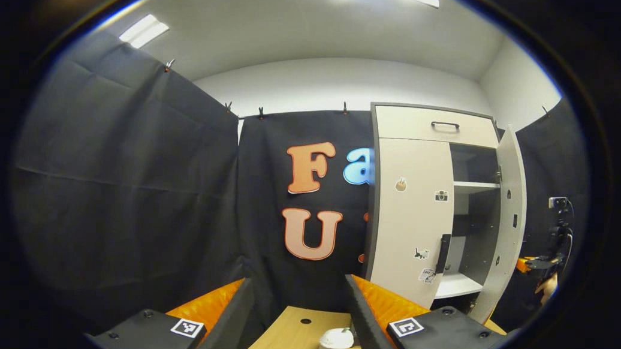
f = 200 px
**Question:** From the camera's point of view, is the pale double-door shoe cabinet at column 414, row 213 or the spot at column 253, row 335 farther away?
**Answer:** The spot at column 253, row 335

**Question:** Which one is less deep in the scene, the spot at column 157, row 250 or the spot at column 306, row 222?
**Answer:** The spot at column 157, row 250

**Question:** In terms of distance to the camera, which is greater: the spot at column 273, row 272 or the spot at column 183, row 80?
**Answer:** The spot at column 273, row 272

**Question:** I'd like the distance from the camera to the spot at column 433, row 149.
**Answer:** About 54.3 cm

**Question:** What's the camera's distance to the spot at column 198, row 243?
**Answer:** About 70.8 cm

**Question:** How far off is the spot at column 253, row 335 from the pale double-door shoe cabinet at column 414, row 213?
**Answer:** About 133.3 cm

